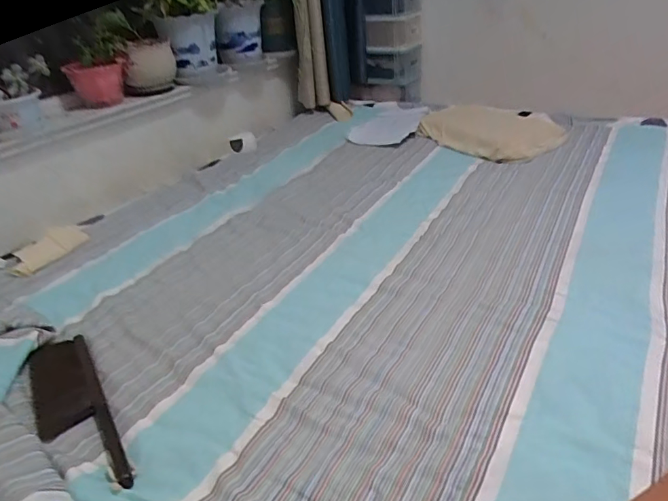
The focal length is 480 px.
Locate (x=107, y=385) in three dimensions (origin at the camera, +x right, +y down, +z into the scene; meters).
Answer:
(-0.359, 0.214, 0.764)

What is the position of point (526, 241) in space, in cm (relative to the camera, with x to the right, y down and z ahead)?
(40.1, -1.9, 100.4)

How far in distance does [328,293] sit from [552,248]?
0.465 metres

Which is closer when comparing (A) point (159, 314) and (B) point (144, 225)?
(A) point (159, 314)

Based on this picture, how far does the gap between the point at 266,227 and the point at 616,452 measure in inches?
33.54

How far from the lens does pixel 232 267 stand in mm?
1027

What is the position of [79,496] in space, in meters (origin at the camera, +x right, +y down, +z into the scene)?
(-0.306, 0.296, 0.580)

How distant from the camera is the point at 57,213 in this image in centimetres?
151.5

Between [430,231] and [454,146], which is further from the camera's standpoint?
[454,146]

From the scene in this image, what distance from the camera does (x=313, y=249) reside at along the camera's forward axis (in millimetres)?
1108

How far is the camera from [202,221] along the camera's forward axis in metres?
1.331

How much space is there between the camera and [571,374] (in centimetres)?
71.6

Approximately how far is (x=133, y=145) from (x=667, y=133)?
60.56 inches

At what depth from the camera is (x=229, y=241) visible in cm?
113.5

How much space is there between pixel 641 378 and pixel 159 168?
1.270 meters

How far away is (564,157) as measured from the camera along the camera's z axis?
1.341 meters

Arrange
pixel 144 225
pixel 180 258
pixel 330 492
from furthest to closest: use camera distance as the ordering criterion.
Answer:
pixel 144 225, pixel 180 258, pixel 330 492

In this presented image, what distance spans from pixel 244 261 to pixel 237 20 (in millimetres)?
1007

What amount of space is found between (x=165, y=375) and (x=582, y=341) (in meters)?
0.678

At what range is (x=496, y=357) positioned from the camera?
75.0cm

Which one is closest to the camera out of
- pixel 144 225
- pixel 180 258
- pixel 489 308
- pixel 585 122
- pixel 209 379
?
pixel 209 379

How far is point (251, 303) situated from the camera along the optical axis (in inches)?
37.16

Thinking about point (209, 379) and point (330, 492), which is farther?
point (209, 379)
